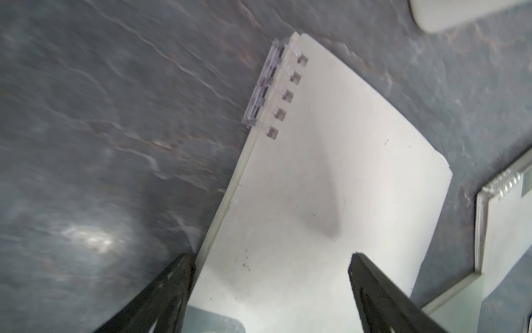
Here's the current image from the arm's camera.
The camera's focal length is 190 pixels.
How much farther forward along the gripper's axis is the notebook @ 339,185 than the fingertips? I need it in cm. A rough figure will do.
4 centimetres
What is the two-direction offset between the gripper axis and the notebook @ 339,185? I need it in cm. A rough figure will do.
4 centimetres right; 2 centimetres up
